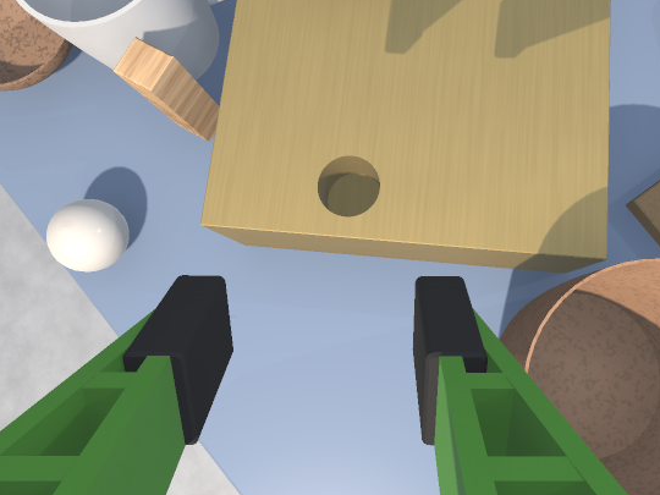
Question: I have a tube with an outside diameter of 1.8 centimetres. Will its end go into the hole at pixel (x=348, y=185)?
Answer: Yes.

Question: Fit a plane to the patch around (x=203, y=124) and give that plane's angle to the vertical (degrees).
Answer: About 0°.

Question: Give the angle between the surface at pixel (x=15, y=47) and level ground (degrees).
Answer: About 0°.

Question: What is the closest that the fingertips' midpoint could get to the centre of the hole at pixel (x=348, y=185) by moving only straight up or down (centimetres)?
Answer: About 6.0 centimetres.

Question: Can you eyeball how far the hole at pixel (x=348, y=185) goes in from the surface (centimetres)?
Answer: About 2.9 centimetres.

